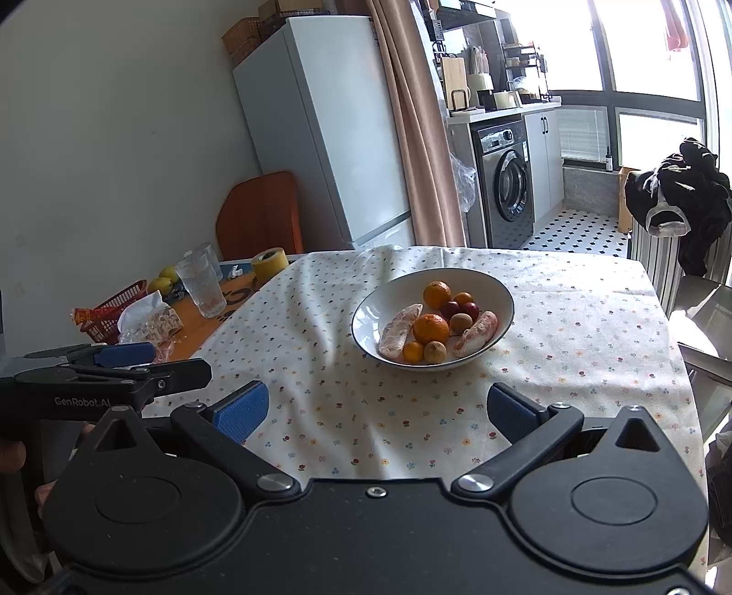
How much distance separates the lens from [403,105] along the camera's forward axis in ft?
3.863

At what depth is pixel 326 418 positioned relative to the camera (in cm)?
36.1

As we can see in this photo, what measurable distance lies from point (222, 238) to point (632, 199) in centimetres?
164.6

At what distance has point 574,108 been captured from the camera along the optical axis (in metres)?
2.055

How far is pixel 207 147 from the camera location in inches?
48.80

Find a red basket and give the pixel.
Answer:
(113, 317)

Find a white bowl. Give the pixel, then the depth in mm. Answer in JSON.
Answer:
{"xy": [497, 286], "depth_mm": 434}

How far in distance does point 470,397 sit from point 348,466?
142 millimetres

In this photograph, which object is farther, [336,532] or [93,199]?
[93,199]

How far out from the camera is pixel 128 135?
97.9 cm

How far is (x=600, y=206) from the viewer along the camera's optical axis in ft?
7.270

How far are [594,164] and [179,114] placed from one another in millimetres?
2806

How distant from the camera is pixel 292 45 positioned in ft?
2.864

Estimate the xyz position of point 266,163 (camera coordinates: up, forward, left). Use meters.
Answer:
(0.610, 1.364, 0.486)

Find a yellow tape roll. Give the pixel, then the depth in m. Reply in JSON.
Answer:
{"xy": [270, 266], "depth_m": 0.702}

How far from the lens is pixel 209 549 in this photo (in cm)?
3.4

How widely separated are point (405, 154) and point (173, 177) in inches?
38.11

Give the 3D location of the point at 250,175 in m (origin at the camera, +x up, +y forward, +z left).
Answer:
(0.582, 1.414, 0.574)

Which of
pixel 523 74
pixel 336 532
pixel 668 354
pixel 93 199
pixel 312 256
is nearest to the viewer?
pixel 336 532

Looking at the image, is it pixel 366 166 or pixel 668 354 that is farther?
pixel 366 166
